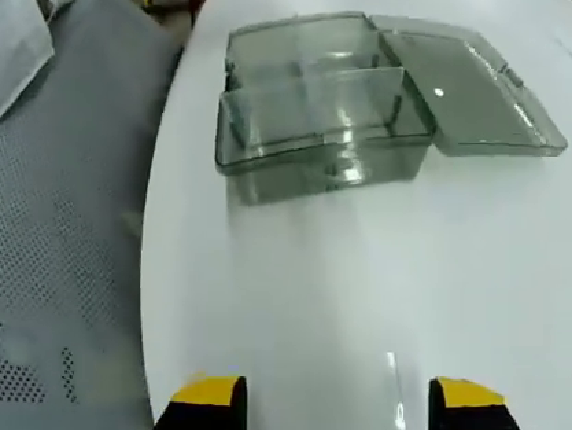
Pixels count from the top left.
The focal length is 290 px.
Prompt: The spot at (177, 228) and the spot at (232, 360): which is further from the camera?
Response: the spot at (177, 228)

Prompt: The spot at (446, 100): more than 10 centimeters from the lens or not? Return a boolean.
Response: true

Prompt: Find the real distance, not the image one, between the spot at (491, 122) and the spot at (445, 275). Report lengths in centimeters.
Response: About 11.4 centimeters.

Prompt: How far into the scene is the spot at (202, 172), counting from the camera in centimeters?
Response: Around 20.2 centimeters.

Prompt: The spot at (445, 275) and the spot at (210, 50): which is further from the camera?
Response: The spot at (210, 50), by depth.

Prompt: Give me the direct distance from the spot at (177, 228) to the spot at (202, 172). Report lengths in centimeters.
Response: I get 4.4 centimeters.

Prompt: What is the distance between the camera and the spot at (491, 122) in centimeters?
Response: I'd estimate 15.6 centimeters.

